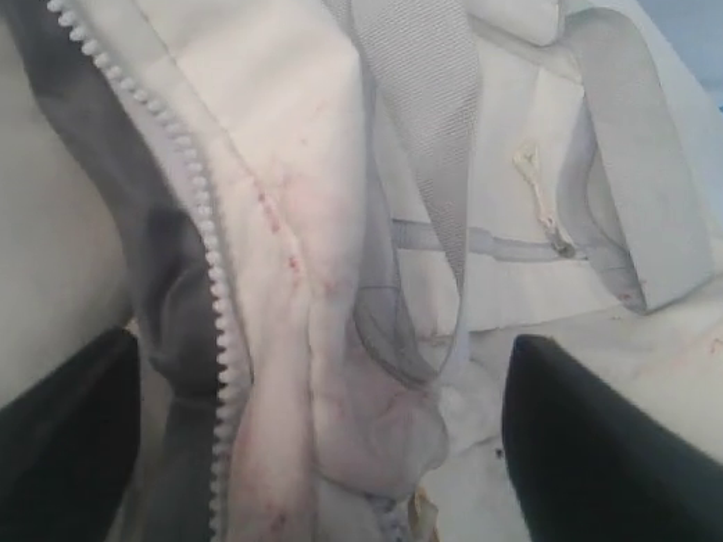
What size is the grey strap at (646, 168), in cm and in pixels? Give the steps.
Actual size ≈ 16.0 cm
Edges: (598, 9), (684, 294)
Apparent size = √((684 − 598)² + (294 − 9)²) = 298 px
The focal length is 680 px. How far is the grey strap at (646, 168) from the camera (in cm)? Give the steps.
Distance = focal length × actual size ÷ apparent size = 680 × 16.0 ÷ 298 = 36.5 cm
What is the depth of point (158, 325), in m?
0.15
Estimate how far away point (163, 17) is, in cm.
16.3
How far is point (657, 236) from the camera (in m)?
0.36
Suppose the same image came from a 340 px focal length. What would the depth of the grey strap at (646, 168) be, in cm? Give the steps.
Distance = focal length × actual size ÷ apparent size = 340 × 16.0 ÷ 298 = 18.3 cm
